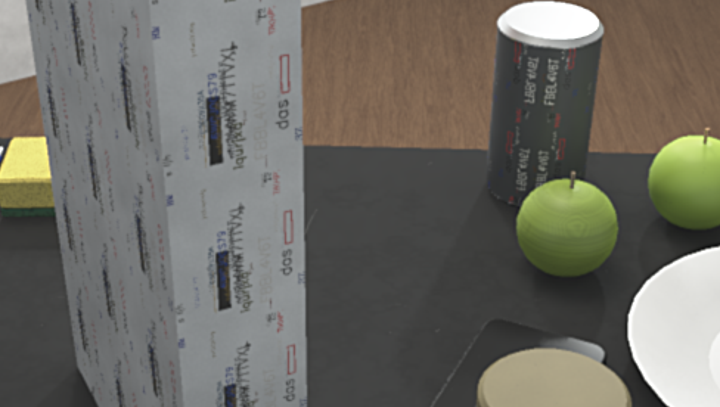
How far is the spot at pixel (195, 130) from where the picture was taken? 424mm
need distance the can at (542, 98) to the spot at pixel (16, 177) 332mm
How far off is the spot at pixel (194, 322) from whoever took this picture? 462mm
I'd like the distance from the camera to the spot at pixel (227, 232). 450mm
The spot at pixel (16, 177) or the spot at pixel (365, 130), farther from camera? the spot at pixel (365, 130)
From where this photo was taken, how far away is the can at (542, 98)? 775mm
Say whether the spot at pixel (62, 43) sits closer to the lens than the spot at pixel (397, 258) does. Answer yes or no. yes
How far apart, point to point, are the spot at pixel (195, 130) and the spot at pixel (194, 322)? 78mm
